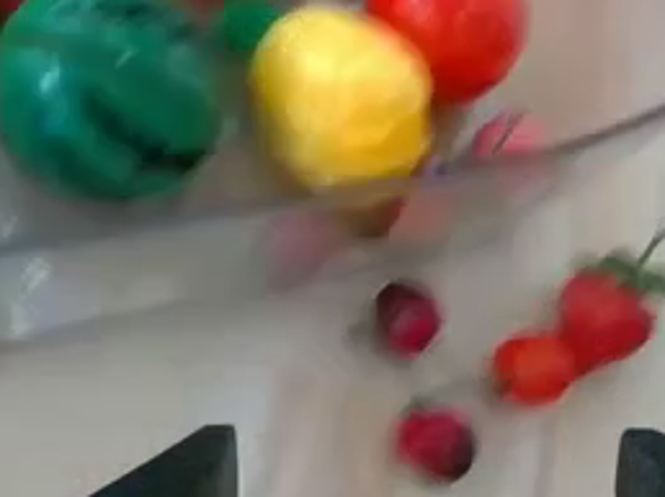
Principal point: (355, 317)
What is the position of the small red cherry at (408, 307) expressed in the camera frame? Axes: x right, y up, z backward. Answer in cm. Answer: (1.6, 0.3, -25.4)
